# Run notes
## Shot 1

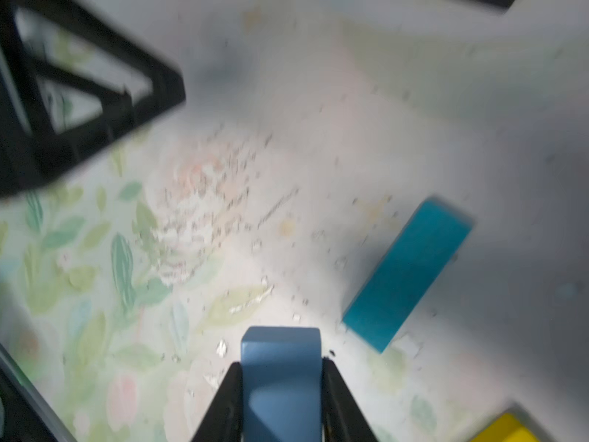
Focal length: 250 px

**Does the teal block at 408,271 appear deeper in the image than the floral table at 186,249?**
No.

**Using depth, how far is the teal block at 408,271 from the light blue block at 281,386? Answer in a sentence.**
It comes to 108 mm.

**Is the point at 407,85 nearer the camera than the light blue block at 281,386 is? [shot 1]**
No.

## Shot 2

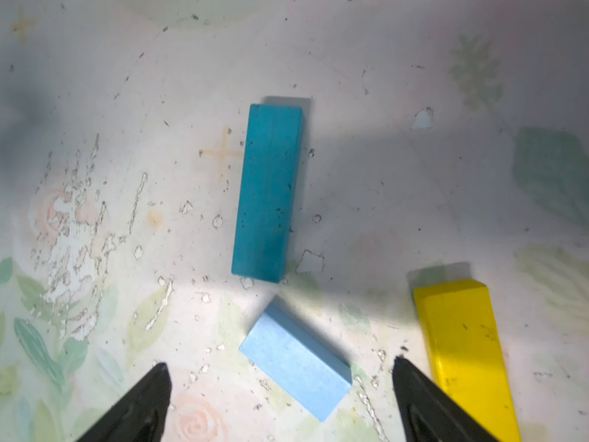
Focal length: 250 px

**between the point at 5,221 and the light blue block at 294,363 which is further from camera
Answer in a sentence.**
The point at 5,221 is farther.

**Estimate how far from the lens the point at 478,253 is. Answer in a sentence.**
I'd say 138 mm.

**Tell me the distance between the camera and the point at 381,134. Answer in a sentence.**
It's about 141 mm away.

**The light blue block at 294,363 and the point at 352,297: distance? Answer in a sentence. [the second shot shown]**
I get 48 mm.

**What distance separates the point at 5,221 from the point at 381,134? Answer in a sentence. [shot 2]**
They're about 290 mm apart.

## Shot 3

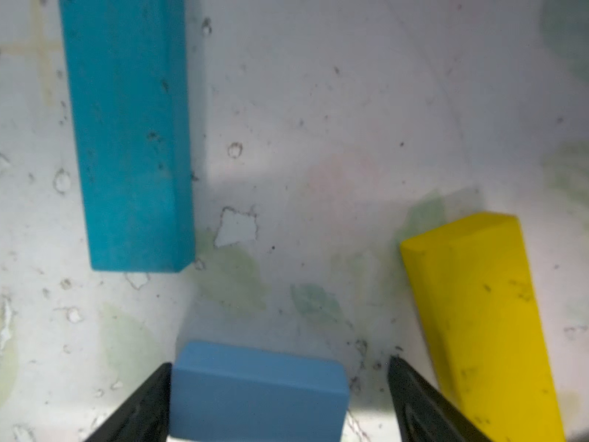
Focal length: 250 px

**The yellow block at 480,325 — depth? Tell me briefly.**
Maybe 81 mm.

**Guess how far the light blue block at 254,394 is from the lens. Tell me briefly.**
Roughly 80 mm from the viewpoint.

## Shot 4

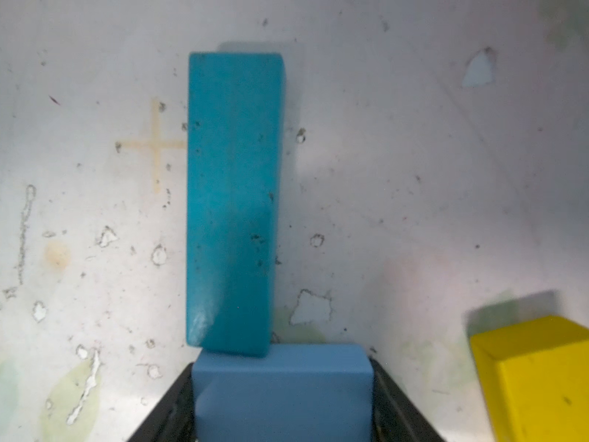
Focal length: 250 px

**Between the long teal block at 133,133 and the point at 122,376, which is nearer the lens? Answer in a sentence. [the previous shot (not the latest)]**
I'd say the long teal block at 133,133.

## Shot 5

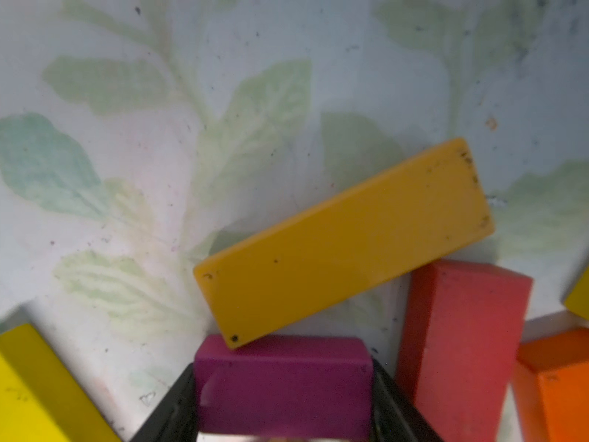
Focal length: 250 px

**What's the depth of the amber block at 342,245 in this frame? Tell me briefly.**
Roughly 78 mm.

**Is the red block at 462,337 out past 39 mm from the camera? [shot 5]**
Yes.

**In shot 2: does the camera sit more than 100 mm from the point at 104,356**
Yes.

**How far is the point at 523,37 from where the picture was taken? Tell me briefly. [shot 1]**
178 mm or so.

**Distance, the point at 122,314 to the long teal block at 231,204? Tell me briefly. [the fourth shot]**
Looks like 71 mm.

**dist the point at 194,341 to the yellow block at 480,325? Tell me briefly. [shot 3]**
Roughly 95 mm.

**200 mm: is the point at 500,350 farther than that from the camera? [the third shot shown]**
No.

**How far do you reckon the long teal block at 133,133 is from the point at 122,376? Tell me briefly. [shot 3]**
approx 89 mm

